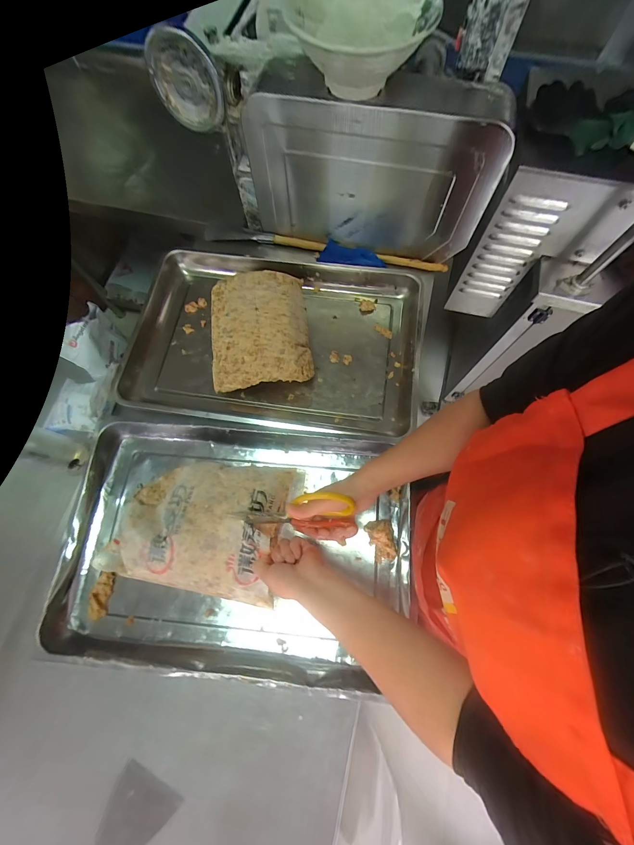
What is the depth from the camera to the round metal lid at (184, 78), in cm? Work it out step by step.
Edge pixels: (158, 23), (212, 132)
Real span across the line of sight ≈ 22.9 cm
Span in the image = √((212 - 158)² + (132 - 23)²) = 122 px
Focal length ≈ 310 px
Distance from the camera = focal length · real span / span in the image = 310 · 22.9 / 122 = 58.2 cm
